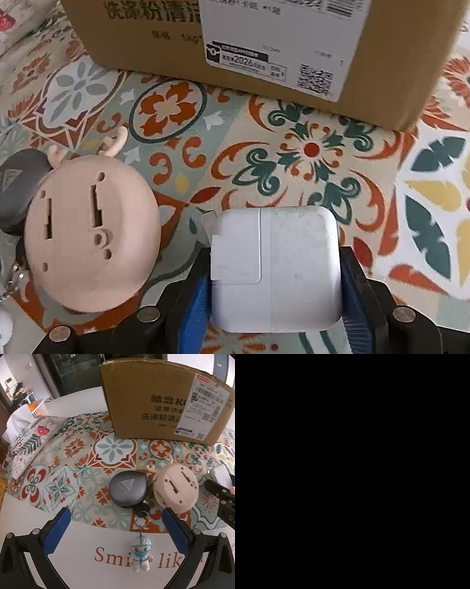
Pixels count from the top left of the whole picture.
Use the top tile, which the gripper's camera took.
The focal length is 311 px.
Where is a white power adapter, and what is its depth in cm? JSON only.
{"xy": [276, 273], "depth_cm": 9.7}
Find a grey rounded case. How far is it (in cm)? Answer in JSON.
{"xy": [11, 189], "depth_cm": 12.8}
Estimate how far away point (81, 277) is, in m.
0.10
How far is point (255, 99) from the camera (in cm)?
17.9
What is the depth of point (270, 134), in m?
0.17
